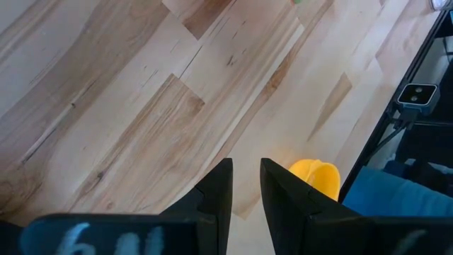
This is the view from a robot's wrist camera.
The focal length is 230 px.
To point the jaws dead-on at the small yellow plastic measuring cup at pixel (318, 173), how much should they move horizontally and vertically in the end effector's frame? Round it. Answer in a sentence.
To line the gripper up with the small yellow plastic measuring cup at pixel (318, 173) in its own frame, it should move 10 cm right and 10 cm down.
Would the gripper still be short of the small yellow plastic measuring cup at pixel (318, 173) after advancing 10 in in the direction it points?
no
